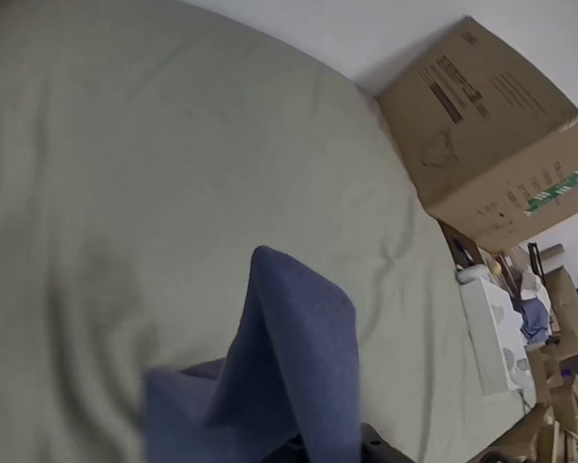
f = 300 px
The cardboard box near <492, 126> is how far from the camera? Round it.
The cardboard box near <492, 126> is at a depth of 62 cm.
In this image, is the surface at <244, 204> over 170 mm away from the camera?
yes
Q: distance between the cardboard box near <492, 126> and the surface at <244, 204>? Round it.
In the real scene, the cardboard box near <492, 126> and the surface at <244, 204> are separated by 66 cm, point to point.
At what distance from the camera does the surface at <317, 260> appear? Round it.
The surface at <317, 260> sits 41 cm from the camera.
